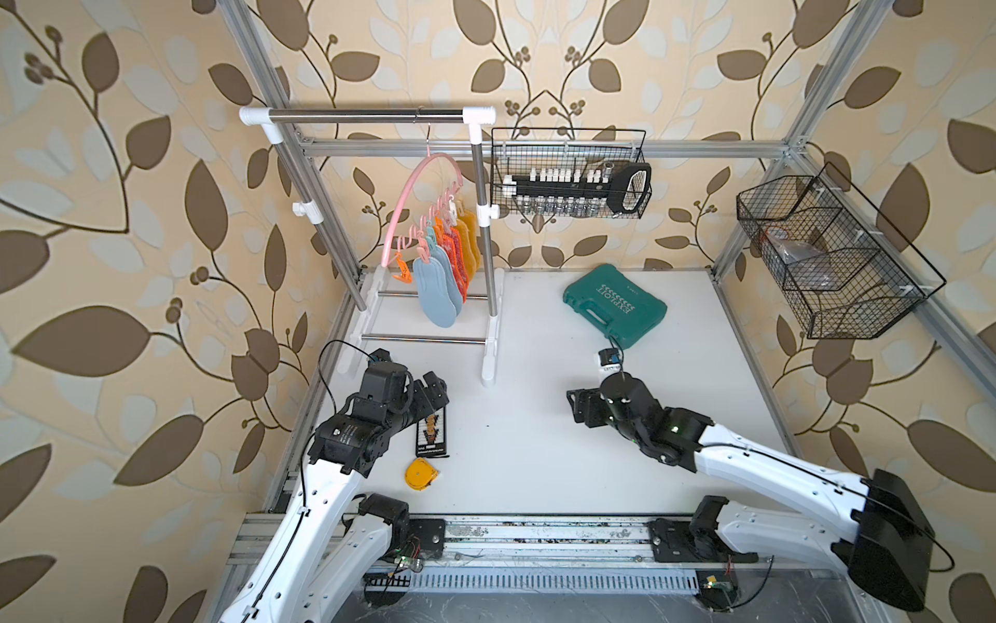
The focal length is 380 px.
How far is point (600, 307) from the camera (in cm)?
107.6
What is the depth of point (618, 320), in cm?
105.0
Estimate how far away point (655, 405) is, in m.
0.613
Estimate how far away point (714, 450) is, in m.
0.530
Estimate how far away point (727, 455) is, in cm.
51.8
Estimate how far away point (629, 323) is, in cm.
104.6
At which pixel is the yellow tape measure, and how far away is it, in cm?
(419, 475), 82.4 cm
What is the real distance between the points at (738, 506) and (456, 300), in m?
0.682
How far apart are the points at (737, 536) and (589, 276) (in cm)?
73.5
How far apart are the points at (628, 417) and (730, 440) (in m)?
0.142
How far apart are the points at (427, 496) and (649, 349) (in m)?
0.668
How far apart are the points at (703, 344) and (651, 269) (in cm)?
31.8
